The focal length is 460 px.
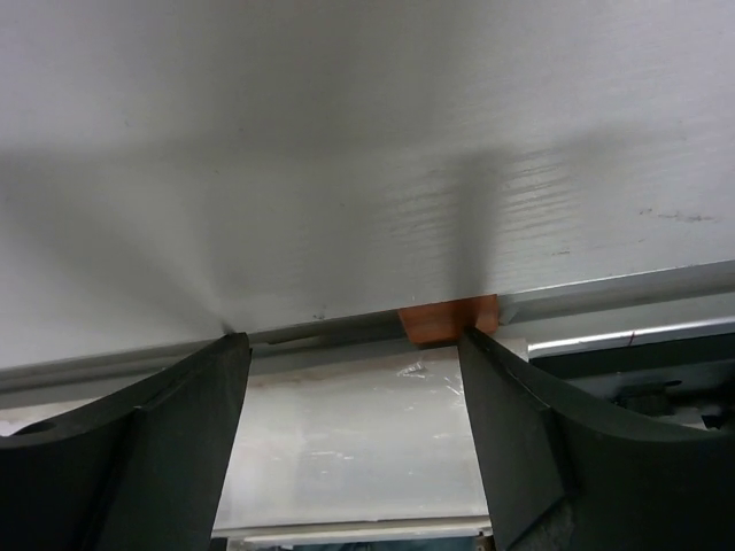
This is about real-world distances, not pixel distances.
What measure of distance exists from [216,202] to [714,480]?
0.090 metres

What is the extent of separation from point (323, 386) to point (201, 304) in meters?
0.065

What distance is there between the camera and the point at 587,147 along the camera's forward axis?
3.33 inches

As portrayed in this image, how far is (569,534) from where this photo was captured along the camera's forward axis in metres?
0.071

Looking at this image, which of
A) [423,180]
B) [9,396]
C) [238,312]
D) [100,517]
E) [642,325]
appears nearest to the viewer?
[100,517]

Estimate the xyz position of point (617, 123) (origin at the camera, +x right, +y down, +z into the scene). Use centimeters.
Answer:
(4.4, -2.8, 8.0)

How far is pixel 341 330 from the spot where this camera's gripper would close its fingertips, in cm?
1.9

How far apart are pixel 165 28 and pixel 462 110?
4.8 cm

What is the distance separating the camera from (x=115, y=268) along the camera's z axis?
11.2 cm

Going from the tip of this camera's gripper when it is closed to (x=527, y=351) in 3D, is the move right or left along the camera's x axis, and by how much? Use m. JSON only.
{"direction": "right", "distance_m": 0.061}

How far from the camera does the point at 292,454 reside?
9.49 inches

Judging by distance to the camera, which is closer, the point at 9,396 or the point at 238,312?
the point at 238,312

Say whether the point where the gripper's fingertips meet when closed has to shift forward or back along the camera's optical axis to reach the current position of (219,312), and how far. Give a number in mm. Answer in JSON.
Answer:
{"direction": "back", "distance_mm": 18}

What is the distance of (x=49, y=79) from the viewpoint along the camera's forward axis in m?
0.071

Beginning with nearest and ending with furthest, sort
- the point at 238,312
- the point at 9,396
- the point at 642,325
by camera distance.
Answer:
the point at 238,312, the point at 642,325, the point at 9,396

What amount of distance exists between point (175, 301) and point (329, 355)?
6.3 centimetres

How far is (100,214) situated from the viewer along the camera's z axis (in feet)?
0.314

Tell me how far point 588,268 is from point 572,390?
1.56 inches

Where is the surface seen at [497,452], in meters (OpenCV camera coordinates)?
(0.030, 0.041, 0.106)

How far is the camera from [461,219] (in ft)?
0.330

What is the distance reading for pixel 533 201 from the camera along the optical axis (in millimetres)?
96

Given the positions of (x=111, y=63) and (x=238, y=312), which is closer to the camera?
(x=111, y=63)

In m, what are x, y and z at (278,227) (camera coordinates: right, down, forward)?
(-0.020, -0.011, 0.101)

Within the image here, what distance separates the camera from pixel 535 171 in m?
0.089

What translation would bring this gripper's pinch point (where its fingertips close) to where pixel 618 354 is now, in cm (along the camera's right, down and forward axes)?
(9.8, 0.9, 1.8)

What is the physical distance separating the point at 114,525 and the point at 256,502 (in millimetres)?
279

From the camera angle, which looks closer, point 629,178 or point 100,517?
point 100,517
